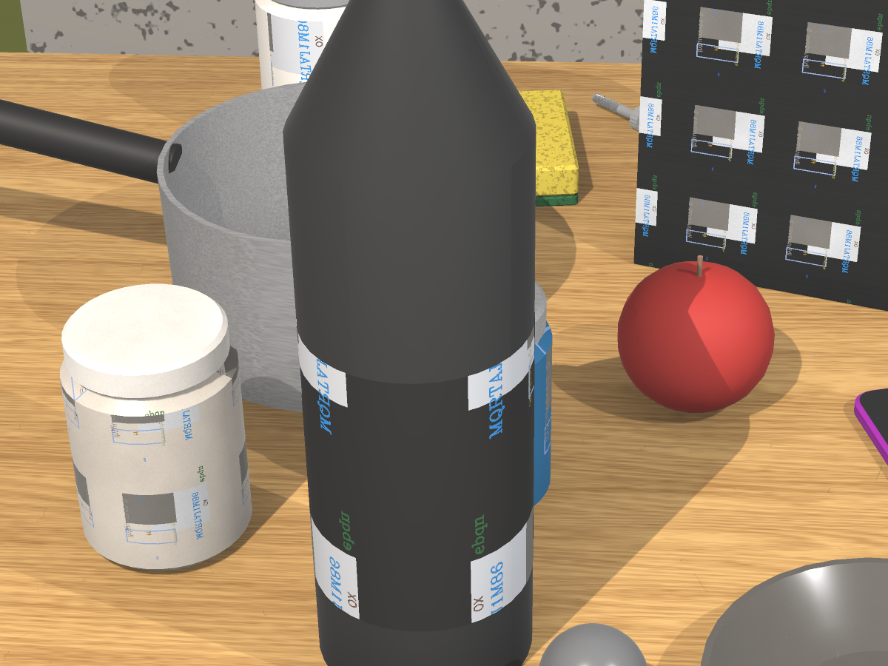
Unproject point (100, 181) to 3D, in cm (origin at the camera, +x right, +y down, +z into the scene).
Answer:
(-19.9, -8.8, 113.9)

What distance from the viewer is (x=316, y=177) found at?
2.157 feet

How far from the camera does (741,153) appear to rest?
99.1 cm

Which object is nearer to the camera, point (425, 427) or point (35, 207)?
point (425, 427)

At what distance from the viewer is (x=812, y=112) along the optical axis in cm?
96.4

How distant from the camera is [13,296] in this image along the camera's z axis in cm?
103.5

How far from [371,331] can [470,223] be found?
2.09 inches

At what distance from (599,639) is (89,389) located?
0.232 metres

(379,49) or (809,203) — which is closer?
(379,49)

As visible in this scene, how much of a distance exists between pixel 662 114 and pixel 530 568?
0.308 metres

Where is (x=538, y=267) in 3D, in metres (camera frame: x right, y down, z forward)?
(0.050, -0.035, 1.049)

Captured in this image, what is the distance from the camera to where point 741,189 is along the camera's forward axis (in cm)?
100.1

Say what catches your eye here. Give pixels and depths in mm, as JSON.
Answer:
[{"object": "bolt", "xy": [619, 109], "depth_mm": 1184}]

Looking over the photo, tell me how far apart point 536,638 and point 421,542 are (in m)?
0.103

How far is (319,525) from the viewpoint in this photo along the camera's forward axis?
2.468ft

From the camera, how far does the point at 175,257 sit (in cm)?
94.7

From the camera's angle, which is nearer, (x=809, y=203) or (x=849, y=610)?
(x=849, y=610)

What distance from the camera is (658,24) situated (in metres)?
0.971
